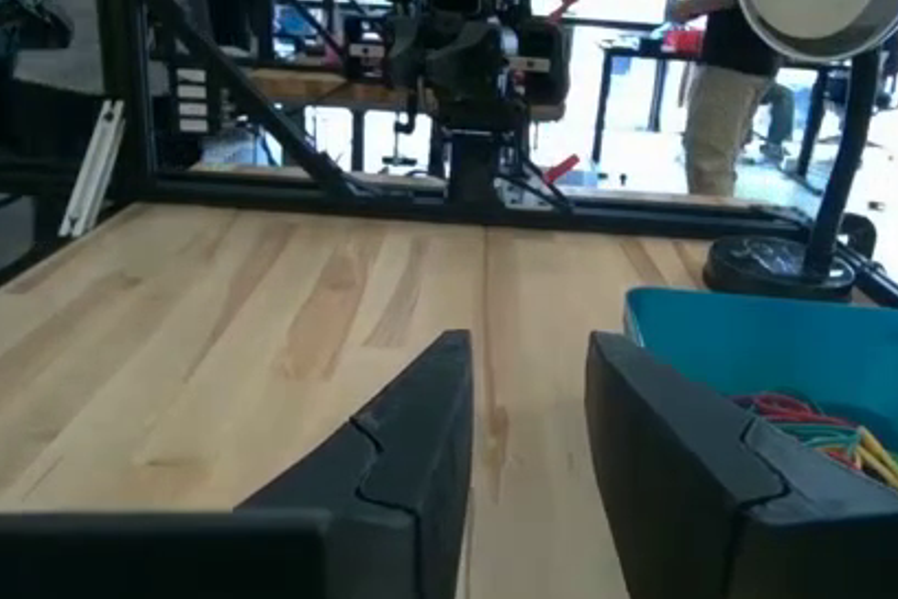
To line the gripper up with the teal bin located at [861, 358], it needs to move 23.9 cm to the right.
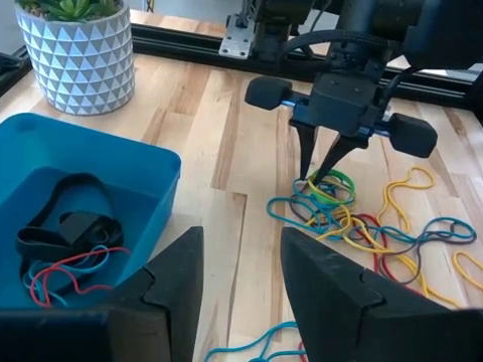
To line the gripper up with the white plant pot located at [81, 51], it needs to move 16.5 cm to the left.
